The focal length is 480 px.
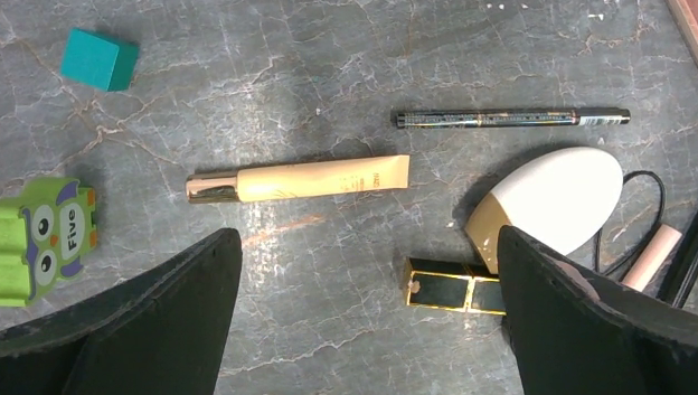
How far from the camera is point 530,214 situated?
0.28 meters

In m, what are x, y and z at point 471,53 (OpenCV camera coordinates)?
(0.072, -0.084, 0.275)

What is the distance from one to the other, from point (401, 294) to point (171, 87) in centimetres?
18.5

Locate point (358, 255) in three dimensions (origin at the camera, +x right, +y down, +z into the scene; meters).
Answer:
(0.006, 0.036, 0.303)

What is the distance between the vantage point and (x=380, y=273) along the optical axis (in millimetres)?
306

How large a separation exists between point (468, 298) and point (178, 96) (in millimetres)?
205

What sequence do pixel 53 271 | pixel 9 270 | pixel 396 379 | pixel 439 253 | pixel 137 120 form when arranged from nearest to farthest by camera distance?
pixel 9 270
pixel 53 271
pixel 137 120
pixel 439 253
pixel 396 379

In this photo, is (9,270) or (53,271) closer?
(9,270)

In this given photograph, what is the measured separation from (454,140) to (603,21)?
0.367 ft

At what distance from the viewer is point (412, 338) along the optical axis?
1.042ft

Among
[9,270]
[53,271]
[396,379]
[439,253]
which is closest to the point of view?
[9,270]

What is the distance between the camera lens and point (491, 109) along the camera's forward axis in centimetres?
28.3

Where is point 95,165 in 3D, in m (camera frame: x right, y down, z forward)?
(-0.146, -0.019, 0.285)

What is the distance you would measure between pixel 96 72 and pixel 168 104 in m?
0.04

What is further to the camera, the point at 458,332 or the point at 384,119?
the point at 458,332

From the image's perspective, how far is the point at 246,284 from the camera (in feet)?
1.00

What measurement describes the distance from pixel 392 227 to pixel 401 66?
9.7 centimetres

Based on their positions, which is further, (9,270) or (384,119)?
(384,119)

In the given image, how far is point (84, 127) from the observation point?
279 millimetres

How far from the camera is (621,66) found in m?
0.28

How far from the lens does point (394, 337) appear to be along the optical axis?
31.7cm

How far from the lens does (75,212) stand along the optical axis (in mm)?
267

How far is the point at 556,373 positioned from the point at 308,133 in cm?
21.0
